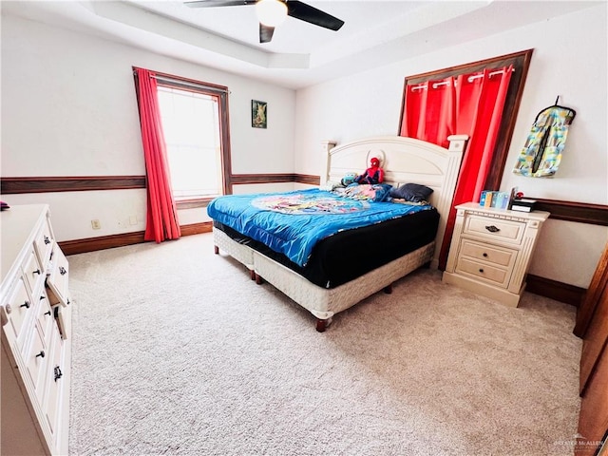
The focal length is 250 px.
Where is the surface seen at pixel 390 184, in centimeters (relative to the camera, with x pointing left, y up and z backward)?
(-112, 56, -317)

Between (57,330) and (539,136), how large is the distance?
143 inches

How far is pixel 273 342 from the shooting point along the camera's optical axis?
1645mm

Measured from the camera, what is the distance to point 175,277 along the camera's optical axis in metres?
2.45

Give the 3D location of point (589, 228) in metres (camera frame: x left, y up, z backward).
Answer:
(-2.38, 0.00, -2.04)

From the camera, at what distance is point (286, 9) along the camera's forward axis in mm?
1639

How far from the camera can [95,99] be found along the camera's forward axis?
2.79 m

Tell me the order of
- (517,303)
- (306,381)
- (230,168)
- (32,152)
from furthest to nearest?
(230,168) → (32,152) → (517,303) → (306,381)

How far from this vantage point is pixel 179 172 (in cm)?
365

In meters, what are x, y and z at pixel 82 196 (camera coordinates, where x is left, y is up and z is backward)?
(2.61, 0.37, -2.89)

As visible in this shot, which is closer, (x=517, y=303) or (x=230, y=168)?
(x=517, y=303)

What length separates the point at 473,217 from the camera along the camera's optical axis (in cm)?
225

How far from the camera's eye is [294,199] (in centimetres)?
270

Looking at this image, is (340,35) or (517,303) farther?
(340,35)

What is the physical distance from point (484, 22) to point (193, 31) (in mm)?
2917

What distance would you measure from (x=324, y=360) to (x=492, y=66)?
119 inches

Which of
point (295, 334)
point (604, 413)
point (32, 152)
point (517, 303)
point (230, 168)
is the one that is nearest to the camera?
point (604, 413)

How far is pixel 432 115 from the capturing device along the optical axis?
2.81 meters

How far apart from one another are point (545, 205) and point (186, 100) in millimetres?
4378

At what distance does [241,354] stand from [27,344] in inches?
38.8

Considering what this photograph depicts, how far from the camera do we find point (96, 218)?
301 centimetres

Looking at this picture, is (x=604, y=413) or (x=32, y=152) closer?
(x=604, y=413)

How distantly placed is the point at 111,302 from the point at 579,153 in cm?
402
